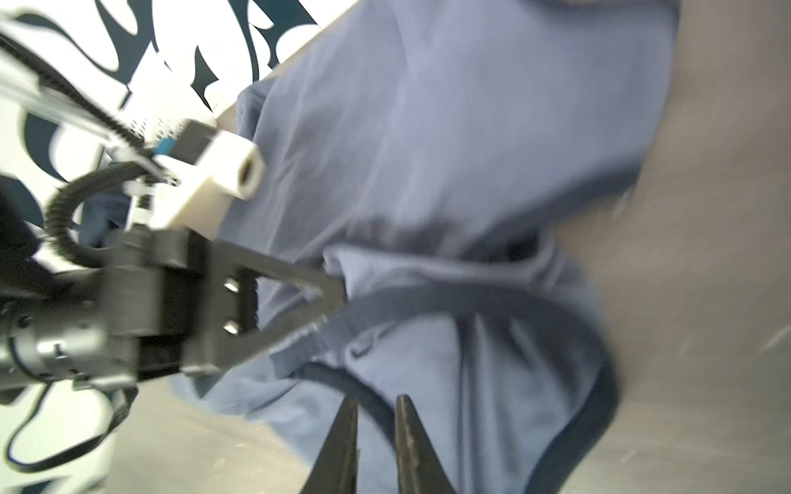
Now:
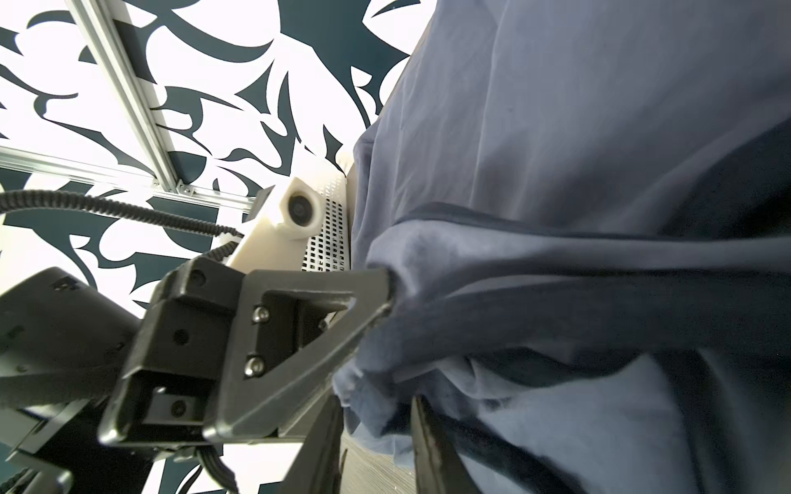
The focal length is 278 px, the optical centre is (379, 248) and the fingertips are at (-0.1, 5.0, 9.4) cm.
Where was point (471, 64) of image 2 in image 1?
[381, 73]
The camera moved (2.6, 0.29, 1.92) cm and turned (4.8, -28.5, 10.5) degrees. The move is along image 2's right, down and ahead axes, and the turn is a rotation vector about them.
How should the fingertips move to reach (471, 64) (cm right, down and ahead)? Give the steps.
In image 1: (381, 73)
Lens distortion: small
Corrected for the turn = (381, 73) rotated by (-4.8, 28.5, -10.5) degrees = (493, 77)
Parallax in x = 493 - 471 = 22 px
Pixels from centre = 493 - 379 = 114 px
Depth = (focal length * move right - pixels from centre * move ahead) / parallax = (278 * 2.6 - 114 * 1.92) / 22 = (722.8 - 218.88) / 22 = 503.92 / 22 = 22.9 cm
Right of the camera ~ 7.6 cm
Down from the camera ~ -14.4 cm
From the fingertips = (right, down, depth) - fingertips = (7.6, -14.4, 22.9) - (-0.1, 5.0, 9.4) = (7.7, -19.4, 13.5) cm
Would closing now pinch that exact spot? no
